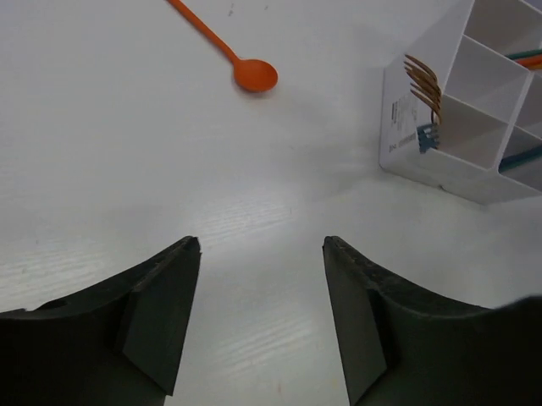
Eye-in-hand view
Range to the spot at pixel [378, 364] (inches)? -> Approx. 3.1 inches.
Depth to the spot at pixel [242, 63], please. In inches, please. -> Approx. 13.0 inches.
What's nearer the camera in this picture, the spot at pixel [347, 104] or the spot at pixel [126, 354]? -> The spot at pixel [126, 354].
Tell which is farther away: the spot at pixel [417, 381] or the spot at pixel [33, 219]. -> The spot at pixel [33, 219].
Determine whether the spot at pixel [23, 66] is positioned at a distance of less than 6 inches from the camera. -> No.
